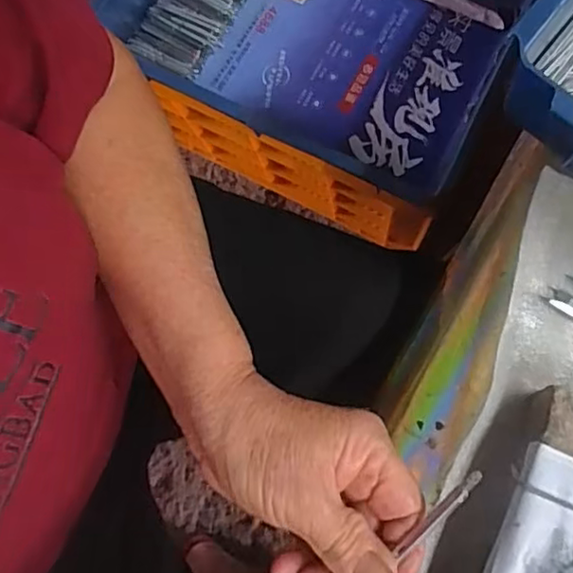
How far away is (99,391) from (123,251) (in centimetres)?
8.1

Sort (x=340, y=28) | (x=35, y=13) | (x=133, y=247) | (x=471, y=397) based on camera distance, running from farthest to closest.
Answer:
1. (x=340, y=28)
2. (x=471, y=397)
3. (x=133, y=247)
4. (x=35, y=13)

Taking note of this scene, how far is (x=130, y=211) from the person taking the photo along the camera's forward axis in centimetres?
30.7

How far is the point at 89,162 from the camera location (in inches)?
11.95

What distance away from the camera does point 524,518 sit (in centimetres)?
31.4

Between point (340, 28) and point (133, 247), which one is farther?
point (340, 28)

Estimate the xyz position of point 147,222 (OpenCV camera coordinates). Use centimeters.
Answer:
(-6.7, -3.4, 30.8)

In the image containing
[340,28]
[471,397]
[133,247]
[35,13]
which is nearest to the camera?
[35,13]

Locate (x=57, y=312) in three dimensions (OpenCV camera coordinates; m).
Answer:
(-0.098, 0.007, 0.286)

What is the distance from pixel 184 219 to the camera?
31.7cm

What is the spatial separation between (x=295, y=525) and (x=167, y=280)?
4.72 inches

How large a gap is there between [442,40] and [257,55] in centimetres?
21.4

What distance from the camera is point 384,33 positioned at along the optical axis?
25.81 inches

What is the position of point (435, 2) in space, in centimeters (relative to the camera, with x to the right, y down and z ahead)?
(17.2, -33.0, 65.1)

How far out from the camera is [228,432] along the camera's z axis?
0.285 meters

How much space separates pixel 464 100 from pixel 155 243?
45.3 cm

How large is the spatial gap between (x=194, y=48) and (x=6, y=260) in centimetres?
49.1

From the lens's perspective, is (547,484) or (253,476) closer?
(253,476)

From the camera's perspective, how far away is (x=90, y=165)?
30.4cm

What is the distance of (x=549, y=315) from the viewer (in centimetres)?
35.5

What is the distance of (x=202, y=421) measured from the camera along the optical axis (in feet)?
0.960

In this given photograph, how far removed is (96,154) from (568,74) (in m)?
0.280
